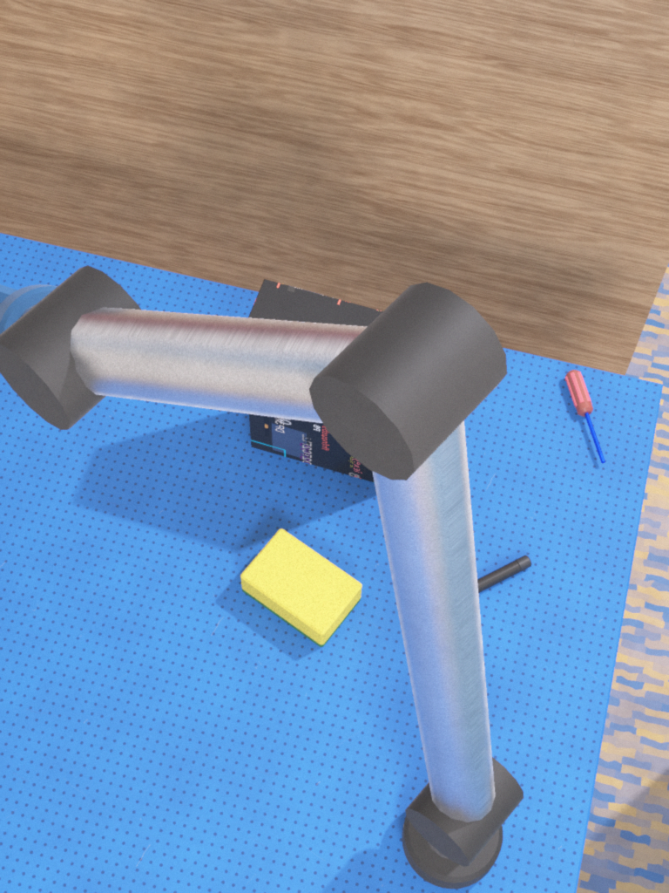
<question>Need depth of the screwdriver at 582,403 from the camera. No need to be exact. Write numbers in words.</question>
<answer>five feet</answer>
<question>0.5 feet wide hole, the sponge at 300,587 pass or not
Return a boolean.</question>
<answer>true</answer>
